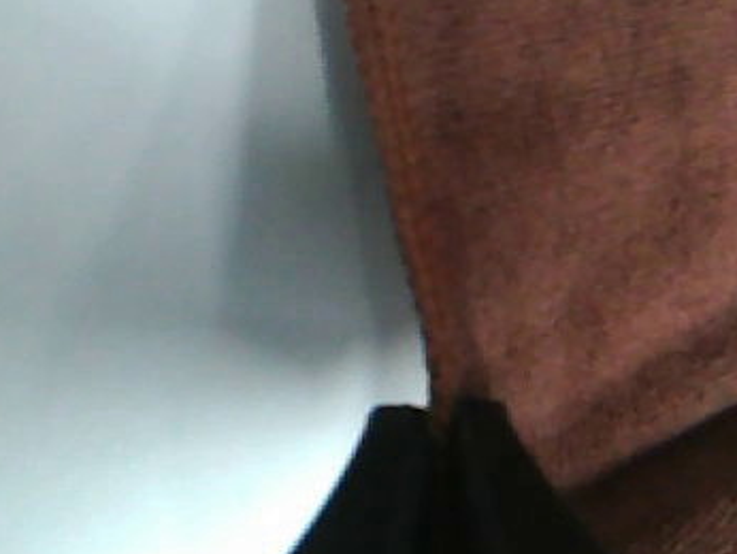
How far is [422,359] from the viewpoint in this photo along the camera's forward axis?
5.63 inches

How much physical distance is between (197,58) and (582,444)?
83 millimetres

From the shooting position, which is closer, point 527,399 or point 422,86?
point 422,86

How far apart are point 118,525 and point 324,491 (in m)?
0.029

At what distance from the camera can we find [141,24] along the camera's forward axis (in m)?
0.102

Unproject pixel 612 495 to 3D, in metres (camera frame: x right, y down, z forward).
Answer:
(0.038, 0.034, 0.165)

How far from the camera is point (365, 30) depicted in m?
0.111

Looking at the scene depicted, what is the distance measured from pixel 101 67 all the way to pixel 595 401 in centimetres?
8.8

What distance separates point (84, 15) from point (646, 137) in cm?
7.8

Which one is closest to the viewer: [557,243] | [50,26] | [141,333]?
[50,26]

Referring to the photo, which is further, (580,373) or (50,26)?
(580,373)

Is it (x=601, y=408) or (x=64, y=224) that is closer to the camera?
(x=64, y=224)

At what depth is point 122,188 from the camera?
109 mm

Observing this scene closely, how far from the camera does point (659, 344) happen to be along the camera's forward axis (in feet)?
0.526

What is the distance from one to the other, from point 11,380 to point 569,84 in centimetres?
7.3

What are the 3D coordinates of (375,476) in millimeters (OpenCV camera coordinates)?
(1, 18, 99)

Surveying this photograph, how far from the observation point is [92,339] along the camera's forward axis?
11.5 cm

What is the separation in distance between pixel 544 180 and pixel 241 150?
0.041 meters

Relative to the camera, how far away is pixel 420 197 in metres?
0.124

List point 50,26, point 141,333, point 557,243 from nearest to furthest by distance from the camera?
point 50,26
point 141,333
point 557,243

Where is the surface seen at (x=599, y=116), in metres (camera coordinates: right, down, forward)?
(0.030, -0.021, 0.135)

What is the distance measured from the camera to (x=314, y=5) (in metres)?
0.111

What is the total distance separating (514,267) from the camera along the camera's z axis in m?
0.136
